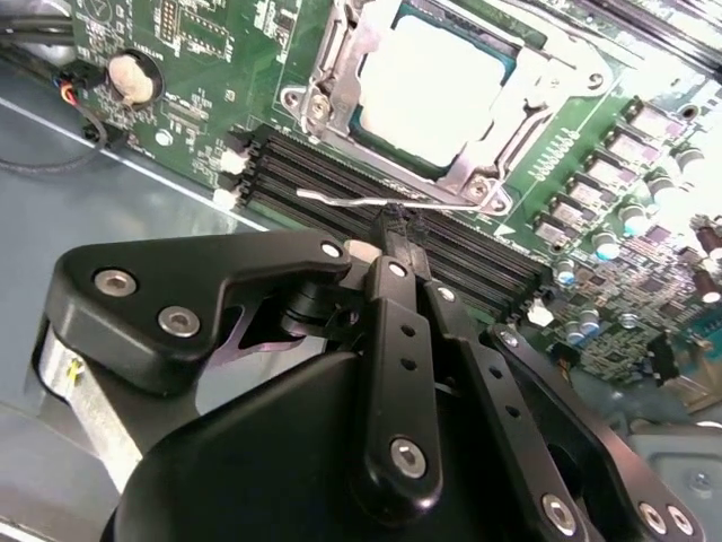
Question: Find the distance between the thin silver locking lever seen at (340,201) and the cpu cover seen at (335,78).
[A] 3.6 centimeters [B] 5.4 centimeters
Answer: B

Question: What is the depth value of the thin silver locking lever seen at (340,201)?
[A] 10.3 centimeters [B] 38.6 centimeters [C] 74.6 centimeters [D] 20.0 centimeters
Answer: D

Question: Between the surface at (213,125) and the cpu cover seen at (335,78), what's closest to the camera?
[A] the surface at (213,125) [B] the cpu cover seen at (335,78)
Answer: B

